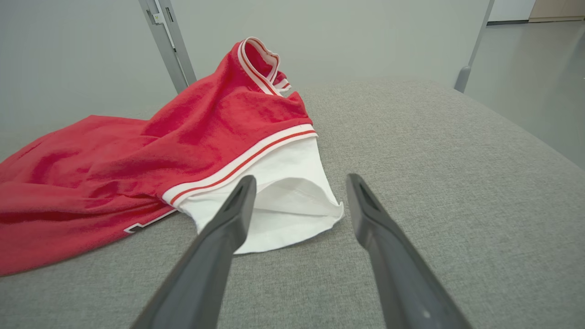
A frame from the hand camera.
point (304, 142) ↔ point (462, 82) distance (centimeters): 89.0
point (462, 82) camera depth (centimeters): 81.6
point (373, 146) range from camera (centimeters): 25.3
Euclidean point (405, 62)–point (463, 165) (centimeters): 66.8
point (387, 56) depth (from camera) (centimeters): 73.8
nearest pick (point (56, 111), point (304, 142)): point (304, 142)
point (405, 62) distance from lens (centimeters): 75.7
